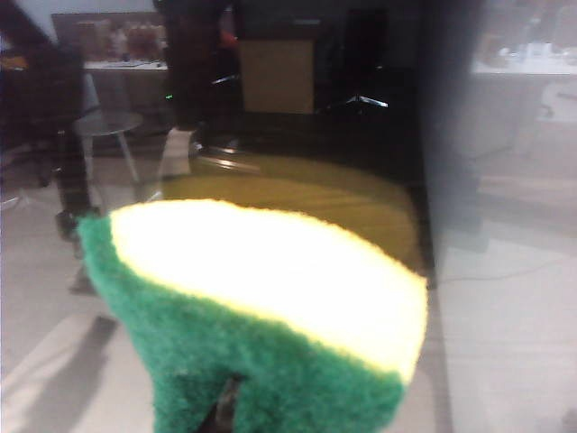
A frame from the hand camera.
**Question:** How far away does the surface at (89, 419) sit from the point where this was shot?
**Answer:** About 63.8 cm

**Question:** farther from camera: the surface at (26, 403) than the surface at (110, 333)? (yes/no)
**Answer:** No

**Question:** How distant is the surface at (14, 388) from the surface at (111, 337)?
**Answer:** About 16.6 cm

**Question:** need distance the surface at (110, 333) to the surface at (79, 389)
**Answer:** About 12.3 cm

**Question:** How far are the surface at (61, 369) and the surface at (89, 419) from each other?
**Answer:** About 13.3 cm

